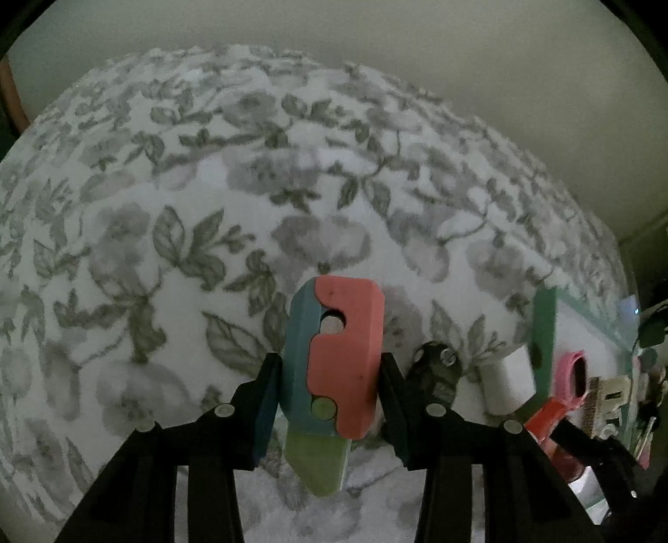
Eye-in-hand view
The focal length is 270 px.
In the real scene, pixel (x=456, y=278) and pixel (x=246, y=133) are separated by 8.7 in, point to point.
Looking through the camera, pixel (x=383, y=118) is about 10.4 in away.
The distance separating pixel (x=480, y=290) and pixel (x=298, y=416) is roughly 6.9 in.
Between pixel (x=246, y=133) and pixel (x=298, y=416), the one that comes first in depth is pixel (x=298, y=416).
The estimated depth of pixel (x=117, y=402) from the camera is 4.5 in.
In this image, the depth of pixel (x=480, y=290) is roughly 7.9 in.
